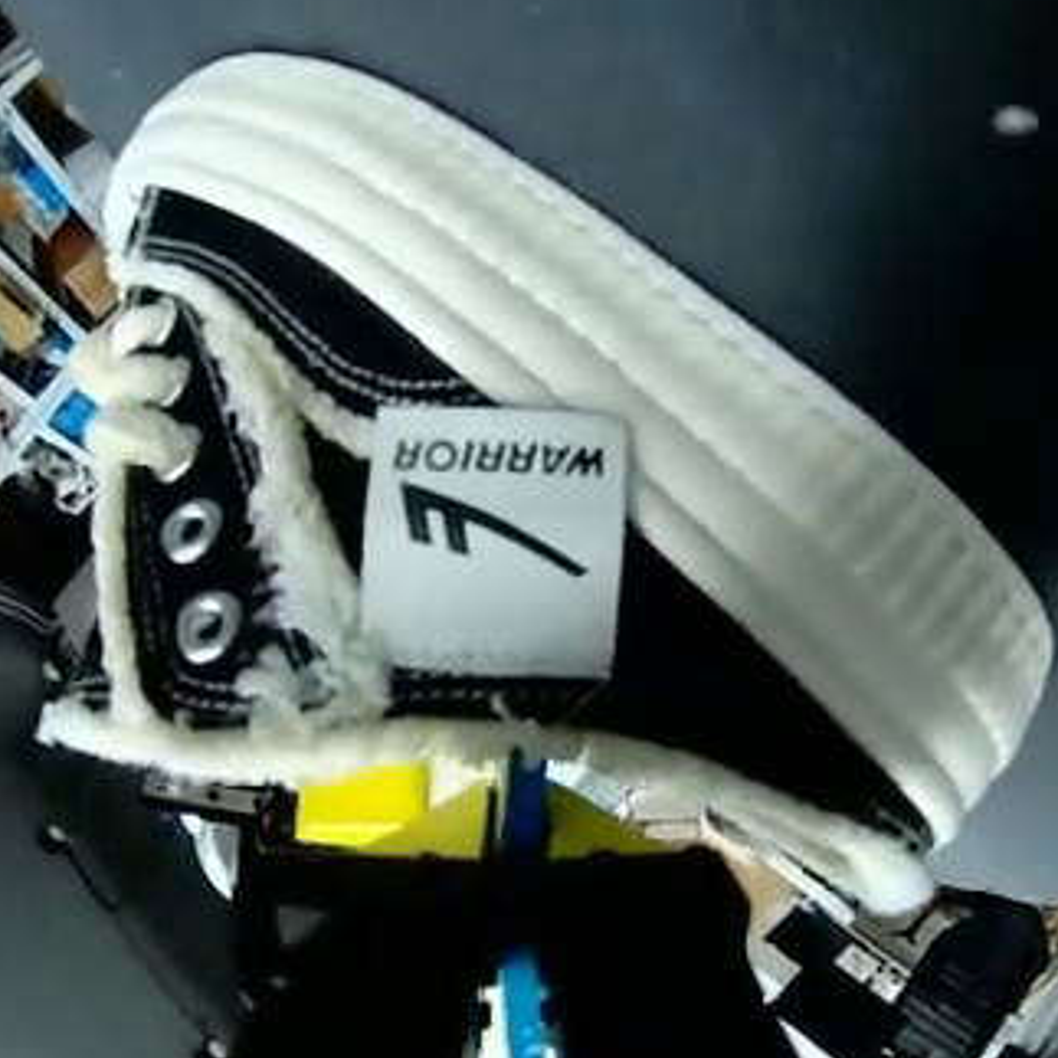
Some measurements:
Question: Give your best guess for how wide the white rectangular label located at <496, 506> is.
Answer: I'd put it at 35 mm.

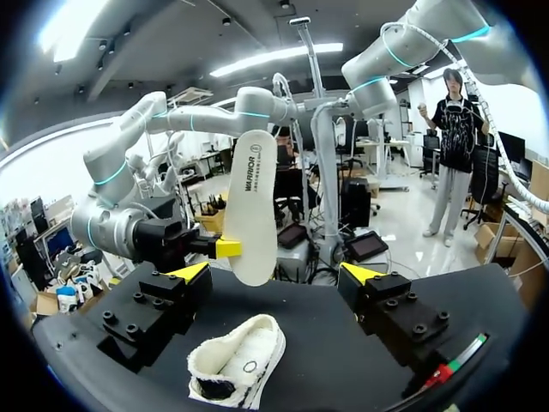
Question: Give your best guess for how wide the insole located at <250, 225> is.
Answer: I'd put it at 72 mm.

